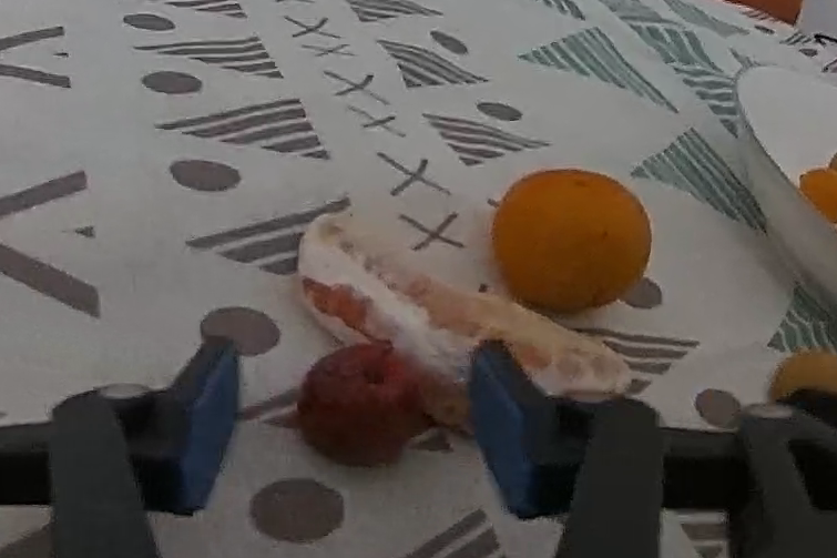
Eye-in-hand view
please estimate depth for the dark red fruit at (358,412)
Use centimeters.
Answer: Depth: 15.2 centimetres.
Teleop here, how wide is the dark red fruit at (358,412) so I can set the jaws (centimeters)?
Answer: I'd put it at 2.4 centimetres.
Looking at this photo, what's the depth of the white plate at (796,117) (centimeters)?
Answer: The white plate at (796,117) sits about 33.4 centimetres away.
